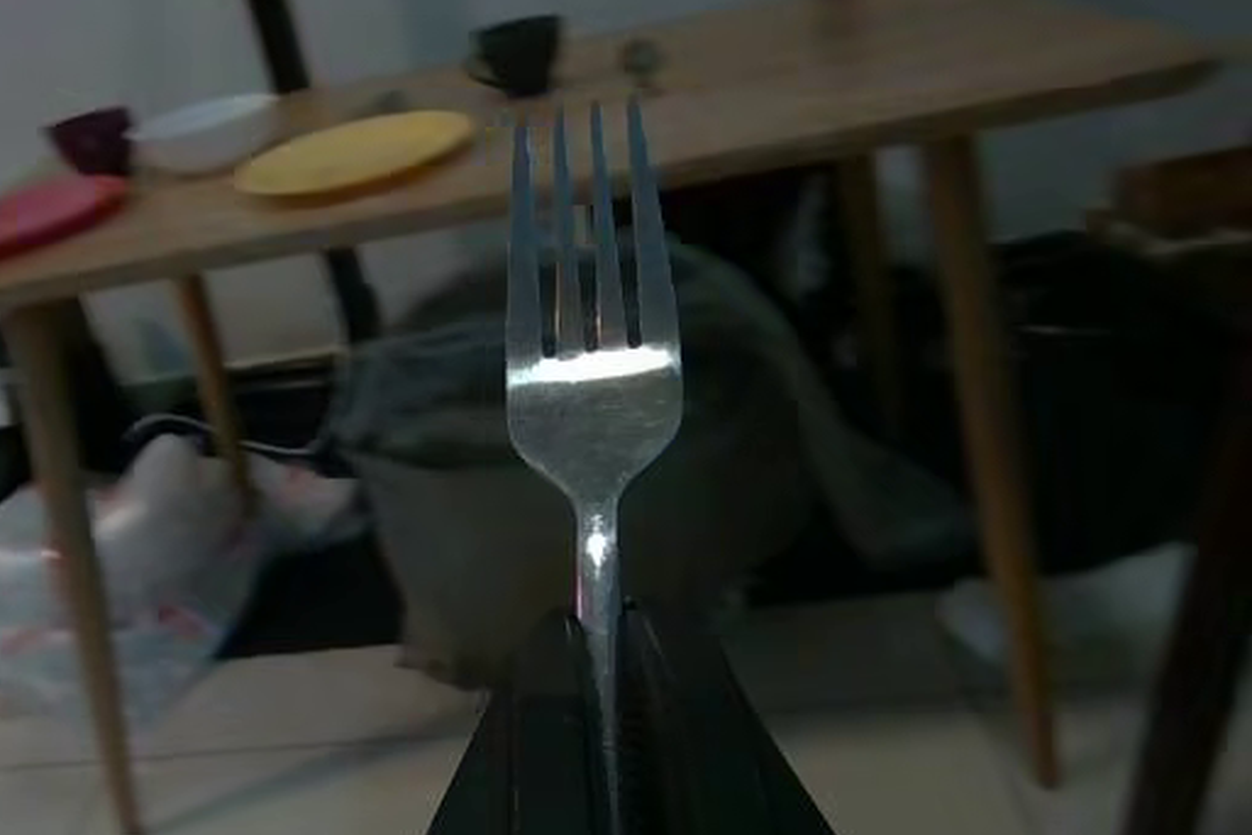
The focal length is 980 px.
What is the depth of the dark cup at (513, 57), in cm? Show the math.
Actual size ~ 8.2 cm
Edge pixels: (472, 57), (557, 57)
Size in pixels = 557 - 472 = 85 px
Depth = focal length * actual size / size in pixels = 980 * 8.2 / 85 = 94.5 cm
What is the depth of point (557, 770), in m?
0.08
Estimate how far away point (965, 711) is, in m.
1.02
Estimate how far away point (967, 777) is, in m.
0.96
